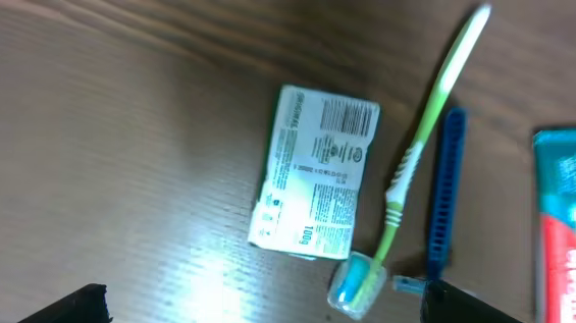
Q1. Where is the green toothbrush left-right relative to the gripper fingers, and how far?
A: left by 12.0 cm
B: right by 12.0 cm
A1. B

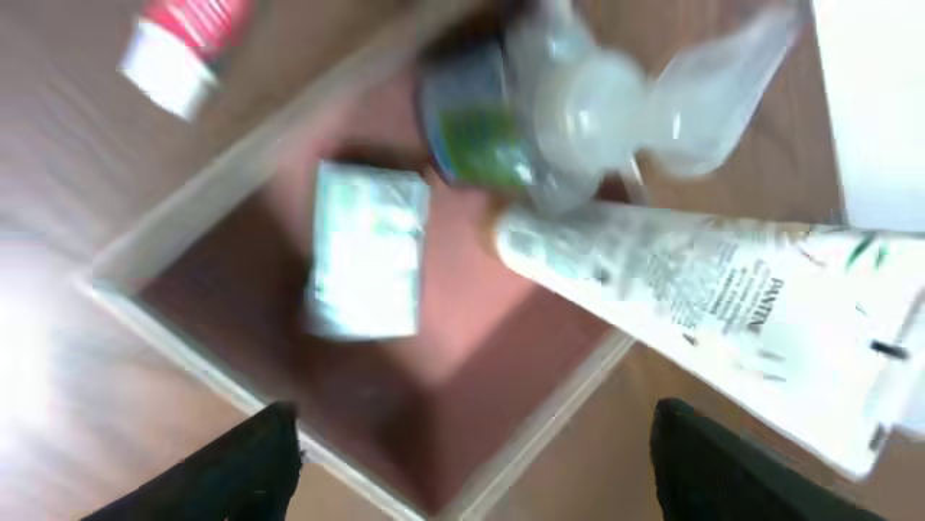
Q2. Where is the toothpaste tube located at (775, 304) left-right relative to the gripper fingers, and how far?
A: left by 10.1 cm
B: right by 10.1 cm
A2. B

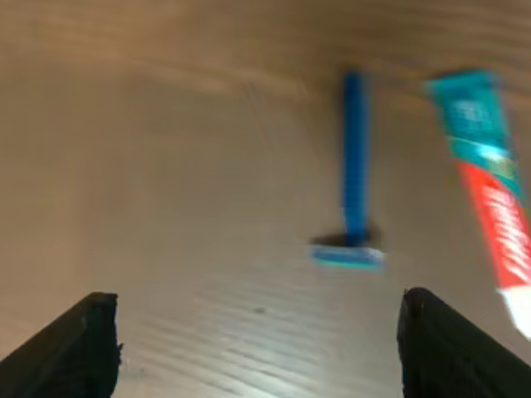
Q3. Where is the toothpaste tube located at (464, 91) left-right relative to the gripper fingers, and how far?
A: left by 12.7 cm
B: right by 12.7 cm
A3. B

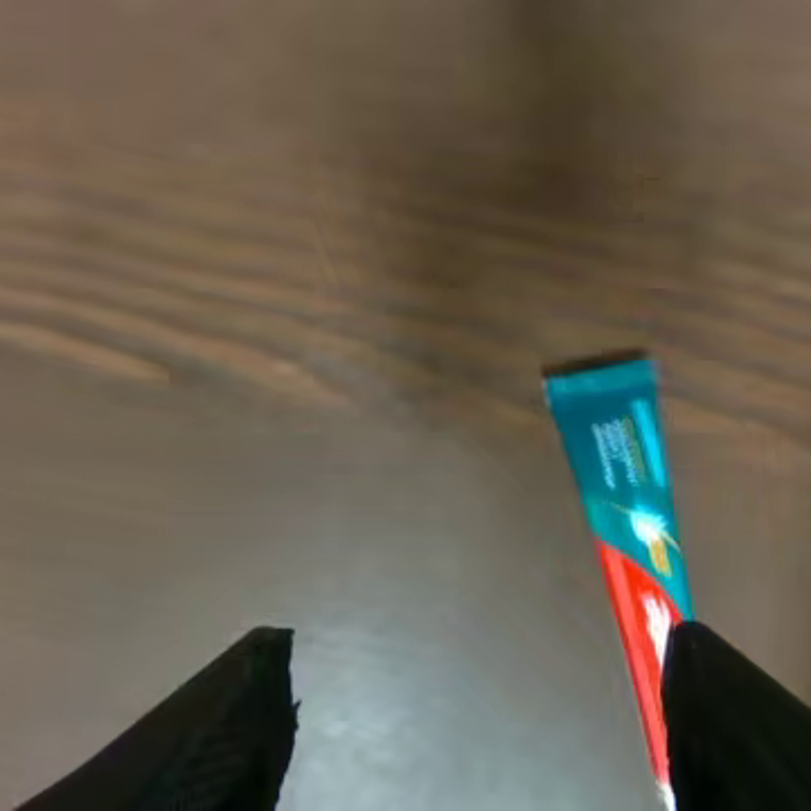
Q4. Where is the toothpaste tube left-right relative to the gripper fingers, and how far?
A: left by 4.3 cm
B: right by 4.3 cm
A4. B

